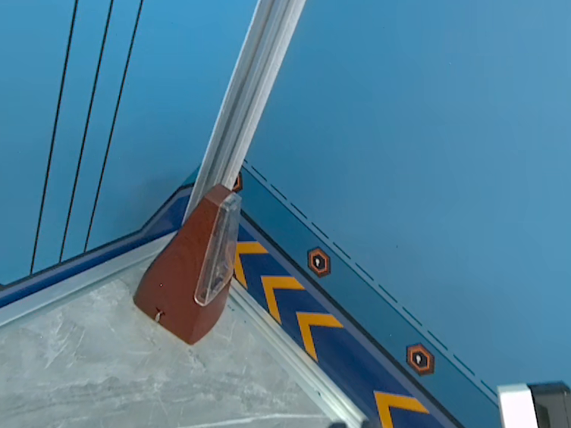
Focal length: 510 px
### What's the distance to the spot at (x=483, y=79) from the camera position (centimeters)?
54.7 centimeters

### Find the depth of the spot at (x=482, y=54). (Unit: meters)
0.538 meters

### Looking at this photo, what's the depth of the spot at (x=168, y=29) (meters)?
0.600 meters

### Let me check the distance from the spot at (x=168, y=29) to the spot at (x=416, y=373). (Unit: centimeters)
53.5 centimeters

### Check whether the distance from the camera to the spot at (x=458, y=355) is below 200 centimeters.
yes

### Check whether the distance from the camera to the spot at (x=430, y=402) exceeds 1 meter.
no

